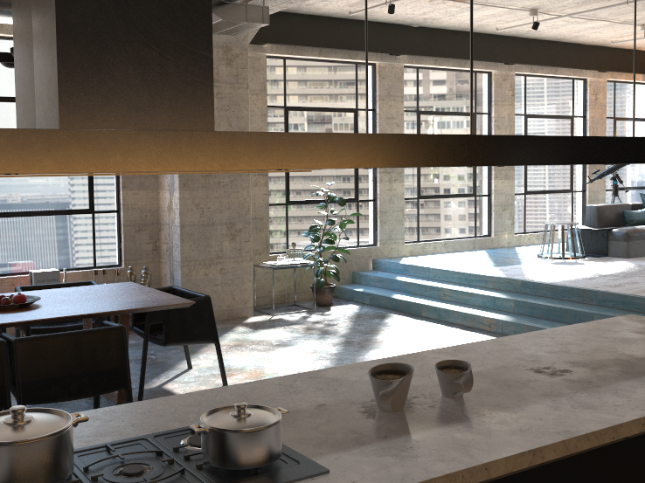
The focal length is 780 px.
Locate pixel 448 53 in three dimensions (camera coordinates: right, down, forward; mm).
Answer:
(1789, -2669, 11074)

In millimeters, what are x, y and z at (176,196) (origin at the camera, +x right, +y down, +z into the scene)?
(-1615, -504, 8514)

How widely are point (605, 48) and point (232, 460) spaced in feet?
41.7

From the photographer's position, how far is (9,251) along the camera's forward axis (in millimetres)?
8079

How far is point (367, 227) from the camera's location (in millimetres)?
10816

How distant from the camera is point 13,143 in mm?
1522

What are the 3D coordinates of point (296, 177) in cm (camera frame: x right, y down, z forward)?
(-34, -83, 1009)

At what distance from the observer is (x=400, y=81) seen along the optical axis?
10882 mm

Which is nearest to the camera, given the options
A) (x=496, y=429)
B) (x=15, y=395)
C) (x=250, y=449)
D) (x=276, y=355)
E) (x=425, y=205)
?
(x=250, y=449)

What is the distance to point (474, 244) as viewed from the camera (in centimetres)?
1191

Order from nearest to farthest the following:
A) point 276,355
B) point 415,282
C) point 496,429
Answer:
point 496,429 → point 276,355 → point 415,282

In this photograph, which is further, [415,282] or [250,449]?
[415,282]

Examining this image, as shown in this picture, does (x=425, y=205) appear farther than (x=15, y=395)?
Yes

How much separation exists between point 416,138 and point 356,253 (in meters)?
8.53

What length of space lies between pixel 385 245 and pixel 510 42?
3714 mm

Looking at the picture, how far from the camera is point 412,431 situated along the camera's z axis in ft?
7.33

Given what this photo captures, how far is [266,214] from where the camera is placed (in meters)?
9.79

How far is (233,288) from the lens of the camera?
29.3 feet

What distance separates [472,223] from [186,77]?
1048 cm

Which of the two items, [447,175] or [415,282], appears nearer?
[415,282]

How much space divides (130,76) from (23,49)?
0.35m

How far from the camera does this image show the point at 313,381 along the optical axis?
276cm

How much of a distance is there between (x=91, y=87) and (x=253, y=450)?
3.10 ft
